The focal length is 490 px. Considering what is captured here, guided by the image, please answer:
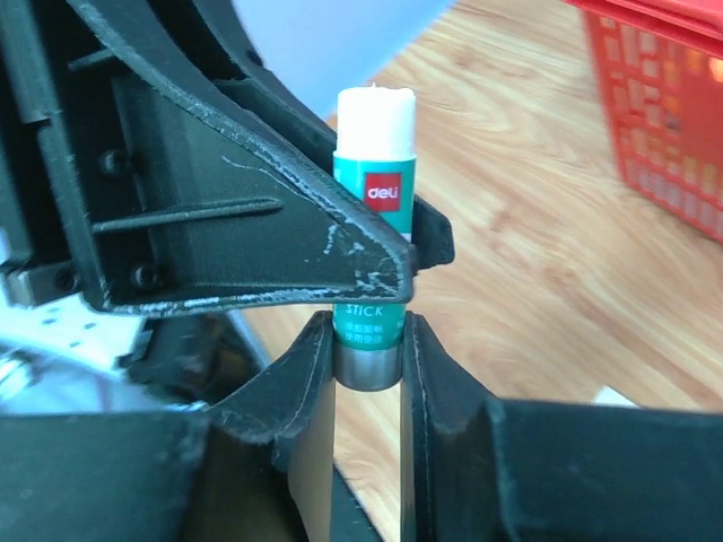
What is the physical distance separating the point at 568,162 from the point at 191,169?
1.536 feet

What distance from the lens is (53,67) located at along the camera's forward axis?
11.0cm

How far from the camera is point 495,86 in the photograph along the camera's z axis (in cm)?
58.8

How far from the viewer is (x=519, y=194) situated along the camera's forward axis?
1.661 feet

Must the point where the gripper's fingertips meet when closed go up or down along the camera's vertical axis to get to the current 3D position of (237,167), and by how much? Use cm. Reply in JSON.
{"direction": "up", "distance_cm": 4.1}

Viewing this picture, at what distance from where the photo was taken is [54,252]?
0.12 m

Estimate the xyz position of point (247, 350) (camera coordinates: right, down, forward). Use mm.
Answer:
(-125, 88, 536)

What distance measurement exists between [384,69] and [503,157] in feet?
0.84

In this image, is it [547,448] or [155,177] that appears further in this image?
[155,177]

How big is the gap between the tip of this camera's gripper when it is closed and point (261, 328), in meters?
0.43

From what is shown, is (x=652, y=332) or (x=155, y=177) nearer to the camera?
(x=155, y=177)

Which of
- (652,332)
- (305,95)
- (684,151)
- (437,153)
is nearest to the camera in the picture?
(684,151)

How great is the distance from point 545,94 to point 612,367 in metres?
0.32

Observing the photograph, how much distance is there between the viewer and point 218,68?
13.3cm

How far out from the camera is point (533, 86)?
563 mm

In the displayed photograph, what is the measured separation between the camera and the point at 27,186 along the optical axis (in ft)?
0.39

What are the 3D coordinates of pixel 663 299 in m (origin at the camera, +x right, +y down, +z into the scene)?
(0.255, 0.024, 0.403)

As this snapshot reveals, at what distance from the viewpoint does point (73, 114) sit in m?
0.11

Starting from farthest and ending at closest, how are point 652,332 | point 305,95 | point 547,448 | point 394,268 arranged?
point 305,95 → point 652,332 → point 394,268 → point 547,448

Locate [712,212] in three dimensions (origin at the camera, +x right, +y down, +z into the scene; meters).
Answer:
(0.273, -0.045, 0.370)

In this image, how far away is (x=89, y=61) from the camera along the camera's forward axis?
0.372 ft

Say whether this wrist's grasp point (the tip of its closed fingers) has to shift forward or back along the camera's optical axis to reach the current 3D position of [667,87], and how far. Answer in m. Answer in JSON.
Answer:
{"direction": "forward", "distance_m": 0.156}

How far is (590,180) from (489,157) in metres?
0.11

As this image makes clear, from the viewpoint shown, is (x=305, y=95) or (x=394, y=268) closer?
(x=394, y=268)

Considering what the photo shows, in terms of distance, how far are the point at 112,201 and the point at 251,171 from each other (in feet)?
0.13

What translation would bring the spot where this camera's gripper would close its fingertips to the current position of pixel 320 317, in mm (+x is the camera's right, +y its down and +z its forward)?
(-7, -4, -14)

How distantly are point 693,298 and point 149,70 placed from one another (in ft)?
1.43
